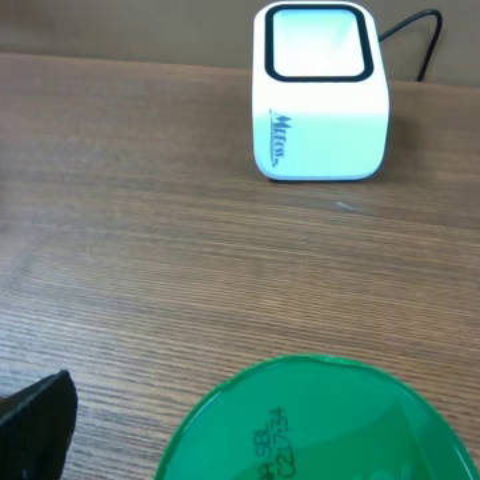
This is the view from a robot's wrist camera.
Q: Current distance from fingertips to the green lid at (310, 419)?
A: 0.3in
